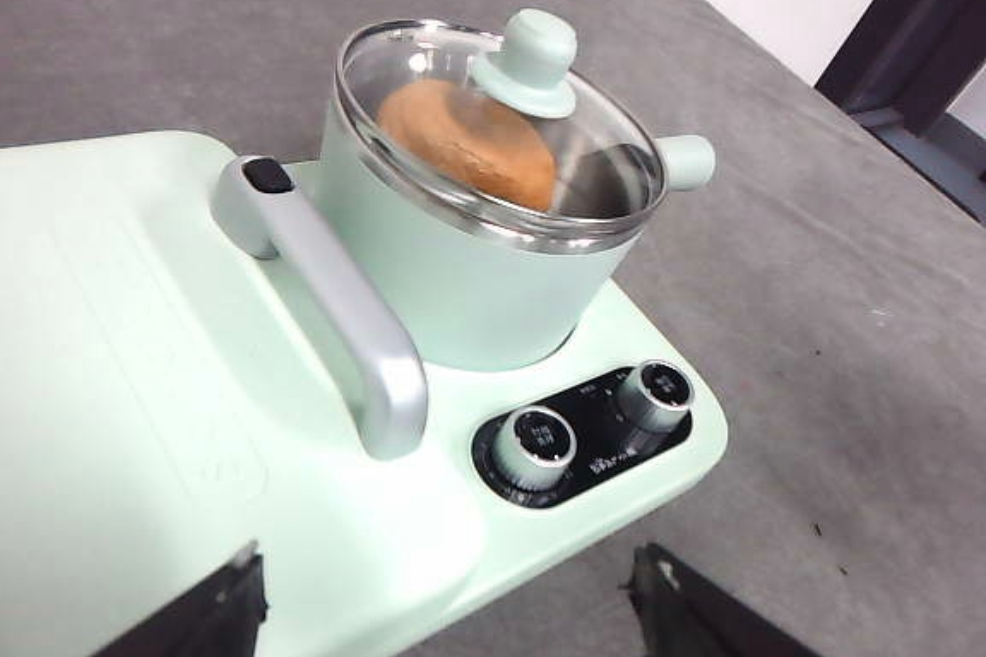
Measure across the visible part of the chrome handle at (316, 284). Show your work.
Real span ≈ 13.7 cm
Opposite edges: (235, 159), (418, 440)
Span in pixels = sqrt((418 - 235)^2 + (440 - 159)^2) = 335 px
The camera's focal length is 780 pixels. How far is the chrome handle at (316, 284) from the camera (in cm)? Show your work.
Depth = focal length * real span / span in pixels = 780 * 13.7 / 335 = 31.9 cm
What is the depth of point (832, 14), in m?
1.320
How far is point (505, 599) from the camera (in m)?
0.365
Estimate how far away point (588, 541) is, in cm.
34.5
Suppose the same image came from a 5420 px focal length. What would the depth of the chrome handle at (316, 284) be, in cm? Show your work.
Depth = focal length * real span / span in pixels = 5420 * 13.7 / 335 = 221.7 cm
